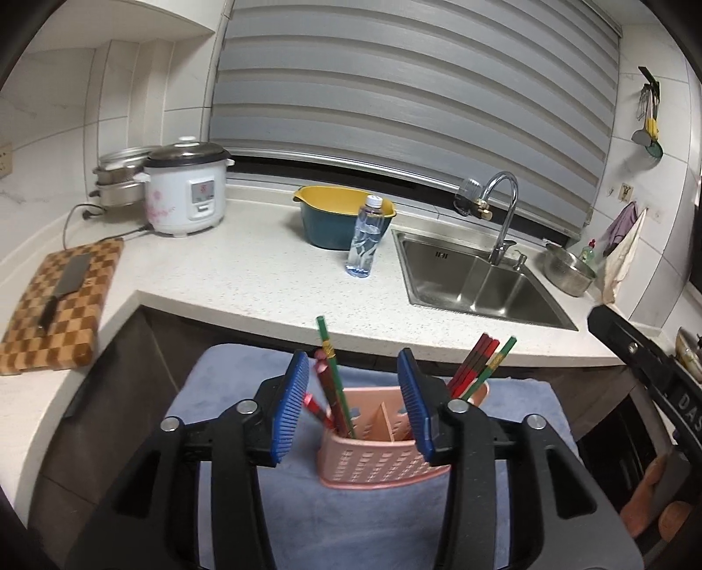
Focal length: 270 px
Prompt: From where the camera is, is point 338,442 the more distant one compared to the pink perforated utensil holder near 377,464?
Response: No

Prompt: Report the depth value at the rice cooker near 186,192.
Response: Somewhere near 53.8 cm.

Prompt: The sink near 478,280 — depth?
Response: That's 93.2 cm.

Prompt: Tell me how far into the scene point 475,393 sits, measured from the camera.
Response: Point 475,393 sits about 28.3 cm away.

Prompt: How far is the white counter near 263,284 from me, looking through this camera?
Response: Maybe 51.5 cm.

